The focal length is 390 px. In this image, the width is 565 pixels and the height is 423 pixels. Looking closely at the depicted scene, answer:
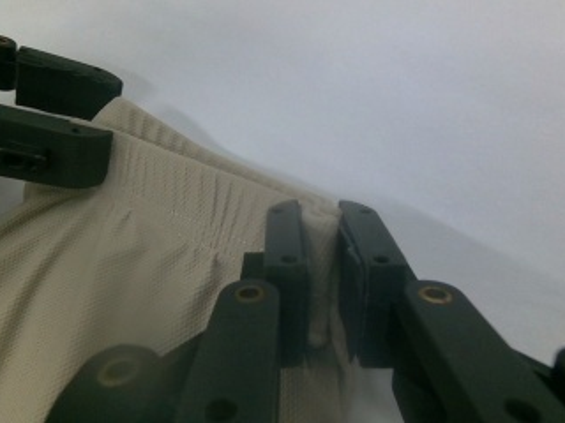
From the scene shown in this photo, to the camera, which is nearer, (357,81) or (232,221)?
(232,221)

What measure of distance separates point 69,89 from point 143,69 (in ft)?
0.125

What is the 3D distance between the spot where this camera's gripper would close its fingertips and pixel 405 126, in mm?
53

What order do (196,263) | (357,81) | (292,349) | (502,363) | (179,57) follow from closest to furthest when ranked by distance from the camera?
(502,363) → (292,349) → (196,263) → (357,81) → (179,57)

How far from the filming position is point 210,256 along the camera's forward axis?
0.108 metres

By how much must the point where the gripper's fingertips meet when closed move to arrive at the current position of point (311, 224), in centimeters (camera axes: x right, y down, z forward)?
(-0.2, -0.3, -1.6)

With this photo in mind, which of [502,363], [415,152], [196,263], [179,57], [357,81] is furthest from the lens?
[179,57]

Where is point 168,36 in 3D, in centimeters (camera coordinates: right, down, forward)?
(-5.8, -9.0, 19.5)

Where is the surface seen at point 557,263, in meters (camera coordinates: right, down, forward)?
(0.072, 0.014, 0.100)

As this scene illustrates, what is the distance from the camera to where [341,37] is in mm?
163

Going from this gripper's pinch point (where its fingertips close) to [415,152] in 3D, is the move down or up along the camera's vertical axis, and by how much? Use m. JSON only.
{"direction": "up", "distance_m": 0.026}

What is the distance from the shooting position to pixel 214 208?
11.3cm

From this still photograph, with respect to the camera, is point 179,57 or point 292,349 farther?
point 179,57

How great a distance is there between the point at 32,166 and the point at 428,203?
0.129 m

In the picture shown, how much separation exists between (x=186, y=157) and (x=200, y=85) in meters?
0.063

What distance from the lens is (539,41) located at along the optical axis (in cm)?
13.6

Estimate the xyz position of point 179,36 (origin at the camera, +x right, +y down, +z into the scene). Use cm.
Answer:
(-5.2, -8.9, 19.3)

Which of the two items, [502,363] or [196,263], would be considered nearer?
[502,363]

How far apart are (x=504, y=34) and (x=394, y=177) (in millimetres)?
74

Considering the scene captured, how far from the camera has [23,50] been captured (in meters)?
0.156

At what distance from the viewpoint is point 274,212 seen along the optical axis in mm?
99

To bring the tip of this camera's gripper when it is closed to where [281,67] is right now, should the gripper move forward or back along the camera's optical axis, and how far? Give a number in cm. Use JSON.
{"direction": "forward", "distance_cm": 5.0}

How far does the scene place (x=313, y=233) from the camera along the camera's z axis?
0.096 metres

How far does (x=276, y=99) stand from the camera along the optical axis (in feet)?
0.508

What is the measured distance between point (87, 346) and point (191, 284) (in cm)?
3.0

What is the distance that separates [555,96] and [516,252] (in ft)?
0.193

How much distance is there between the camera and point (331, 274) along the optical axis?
0.094 meters
